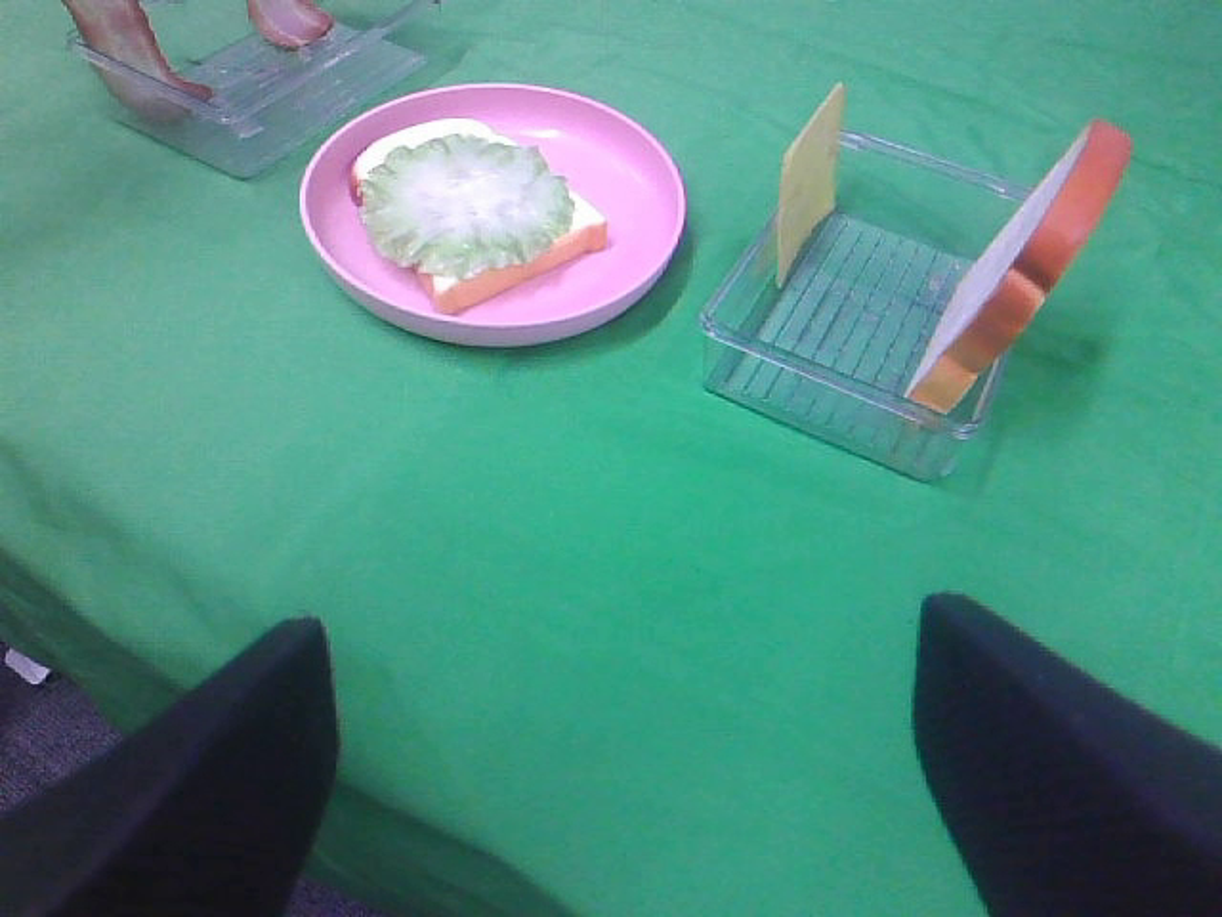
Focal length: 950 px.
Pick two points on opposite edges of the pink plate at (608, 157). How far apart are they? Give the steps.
Actual span ≈ 20.0 cm
Opposite edges: (302, 214), (684, 214)
Span in pixels = 684 - 302 = 382 px
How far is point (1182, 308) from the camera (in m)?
0.540
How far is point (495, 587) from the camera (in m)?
0.393
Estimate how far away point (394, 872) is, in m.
0.373
